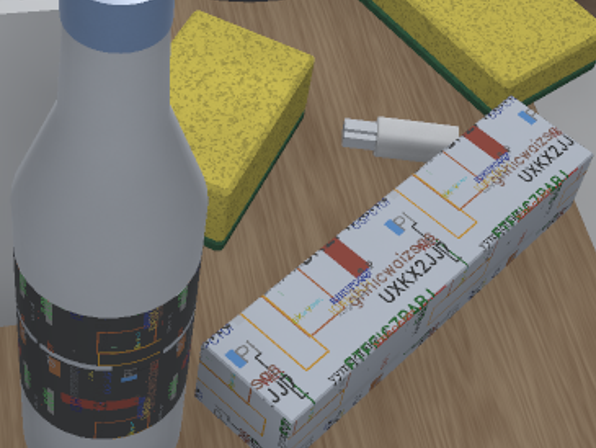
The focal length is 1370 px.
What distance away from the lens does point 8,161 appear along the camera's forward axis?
1.548ft

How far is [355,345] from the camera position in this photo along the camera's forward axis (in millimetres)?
518

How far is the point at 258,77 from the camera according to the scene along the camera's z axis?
0.595 metres

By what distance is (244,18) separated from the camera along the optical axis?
2.216 ft

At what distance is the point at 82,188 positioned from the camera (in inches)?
15.27
